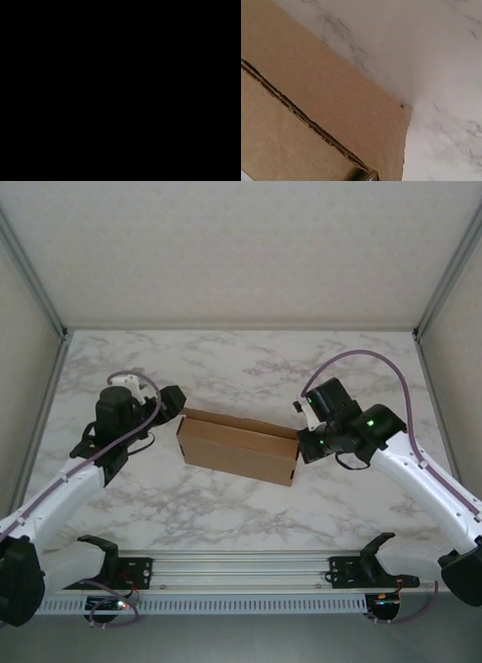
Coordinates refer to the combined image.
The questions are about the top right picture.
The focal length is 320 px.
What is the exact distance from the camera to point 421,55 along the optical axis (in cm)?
27.5

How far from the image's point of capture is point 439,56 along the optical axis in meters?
0.273

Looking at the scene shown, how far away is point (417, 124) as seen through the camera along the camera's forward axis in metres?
0.275

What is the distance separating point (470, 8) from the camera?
0.882ft

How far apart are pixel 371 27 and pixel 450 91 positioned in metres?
0.089

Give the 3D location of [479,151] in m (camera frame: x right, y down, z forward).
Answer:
(0.101, 0.052, 0.267)

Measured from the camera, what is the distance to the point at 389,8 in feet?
0.918

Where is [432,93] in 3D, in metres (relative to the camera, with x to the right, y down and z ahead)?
(0.062, 0.003, 0.273)

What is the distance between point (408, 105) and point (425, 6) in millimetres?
88

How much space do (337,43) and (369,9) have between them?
4.1 centimetres

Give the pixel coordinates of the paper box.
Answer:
[246, 90]

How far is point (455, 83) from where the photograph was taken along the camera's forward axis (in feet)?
0.888

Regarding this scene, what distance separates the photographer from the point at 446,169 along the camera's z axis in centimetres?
27.1

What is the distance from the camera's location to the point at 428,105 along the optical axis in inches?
10.79

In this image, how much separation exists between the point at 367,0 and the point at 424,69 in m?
0.080
